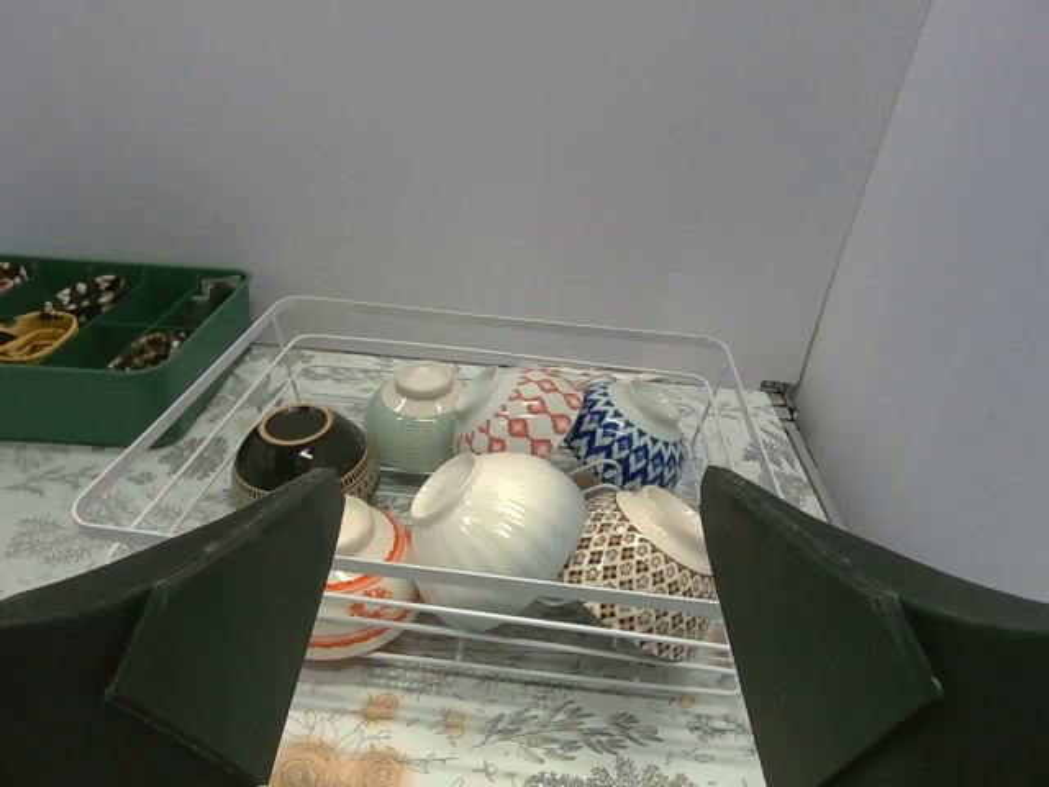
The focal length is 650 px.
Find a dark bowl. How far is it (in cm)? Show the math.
Pixel: (300, 438)
Opposite edges: (237, 454), (370, 450)
Apparent span = sqrt((370 - 237)^2 + (454 - 450)^2) = 133 px
Actual span ≈ 9.5 cm
Depth = focal length * actual span / apparent span = 650 * 9.5 / 133 = 46.4 cm
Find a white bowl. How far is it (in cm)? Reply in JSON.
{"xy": [504, 515], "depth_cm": 35.5}
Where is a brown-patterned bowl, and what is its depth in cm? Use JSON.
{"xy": [643, 545], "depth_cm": 35.6}
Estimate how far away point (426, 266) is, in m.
0.712
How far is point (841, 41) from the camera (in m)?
0.573
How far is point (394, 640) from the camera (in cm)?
42.1
